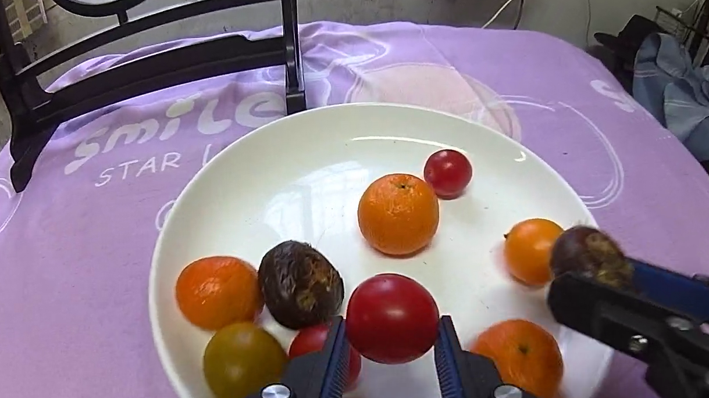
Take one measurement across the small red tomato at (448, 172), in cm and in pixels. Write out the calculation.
Physical size ~ 3.3 cm
Endpoints: (433, 153), (464, 192)
Size in the image = sqrt((464 - 433)**2 + (192 - 153)**2) = 50 px
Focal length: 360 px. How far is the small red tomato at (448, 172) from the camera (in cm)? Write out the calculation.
Depth = focal length * physical size / size in the image = 360 * 3.3 / 50 = 23.8 cm
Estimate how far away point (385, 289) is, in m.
0.11
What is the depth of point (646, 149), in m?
0.30
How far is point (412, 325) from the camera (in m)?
0.10
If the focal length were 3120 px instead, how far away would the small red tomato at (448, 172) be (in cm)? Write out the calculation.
Depth = focal length * physical size / size in the image = 3120 * 3.3 / 50 = 205.9 cm
